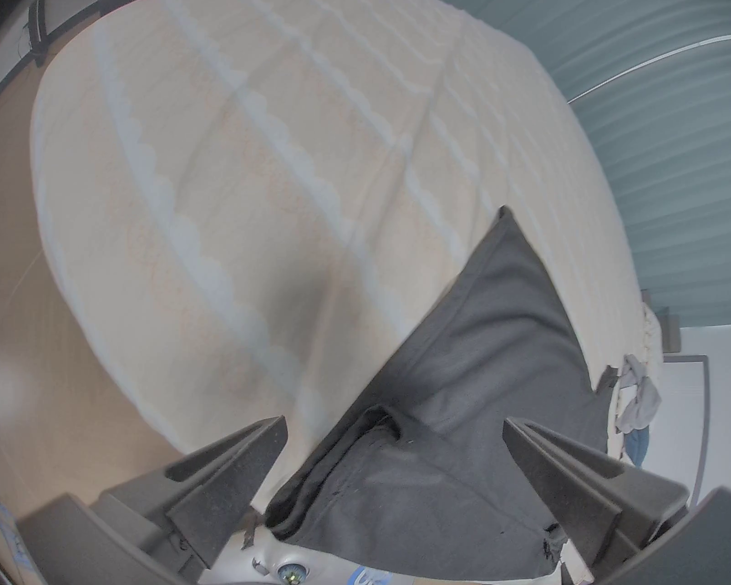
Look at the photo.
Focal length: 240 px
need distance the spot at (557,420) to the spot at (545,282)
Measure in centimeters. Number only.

17.8

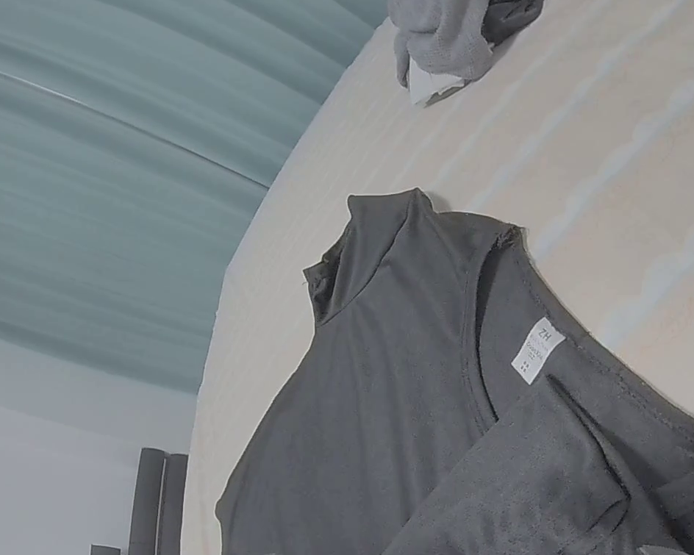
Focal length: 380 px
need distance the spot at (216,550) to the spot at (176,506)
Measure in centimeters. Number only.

182.9

